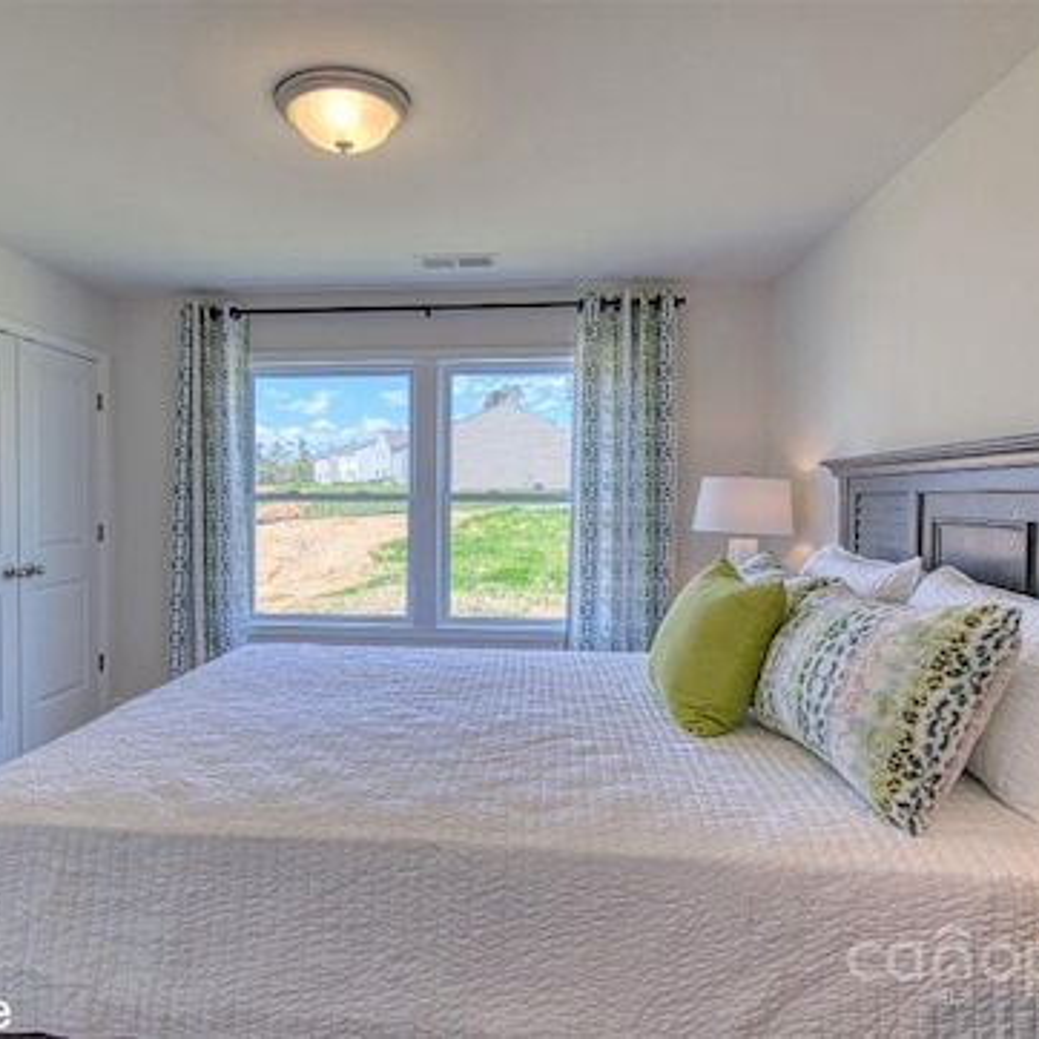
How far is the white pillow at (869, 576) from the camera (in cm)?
206.8
